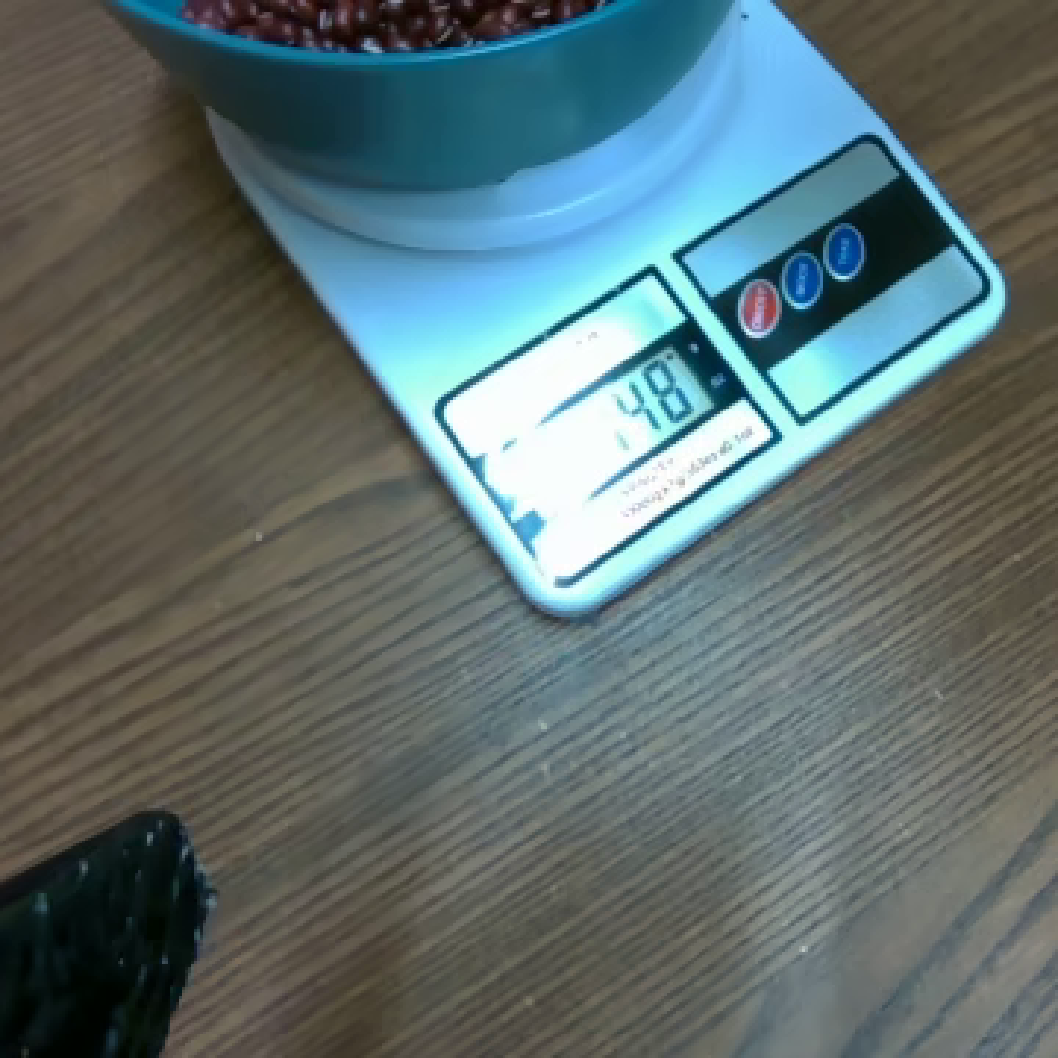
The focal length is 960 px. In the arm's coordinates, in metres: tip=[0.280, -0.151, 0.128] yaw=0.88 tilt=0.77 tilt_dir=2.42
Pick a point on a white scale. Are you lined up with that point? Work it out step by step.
White scale: at (603, 383)
Spot straight below the gripper: (646, 853)
Error right in the picture: about -0.012 m
Error up in the picture: about 0.112 m
Picture right, in the arm's axes = (cos(yaw), sin(yaw)) = (cos(0.88), sin(0.88)) = (0.637, 0.771)
Picture up, in the arm's axes = (-sin(yaw), cos(yaw)) = (-0.771, 0.637)
Move = error right * picture right + error up * picture up = -0.012 * (0.637, 0.771) + 0.112 * (-0.771, 0.637) = (-0.094, 0.062) m
Goal = tip + move = (0.280, -0.151) + (-0.094, 0.062) = (0.186, -0.089) m
Distance to move = sqrt((-0.094)^2 + 0.062^2) = 0.113 m
Lined up (within 0.02 m)? 0.113 >= 0.02, so no
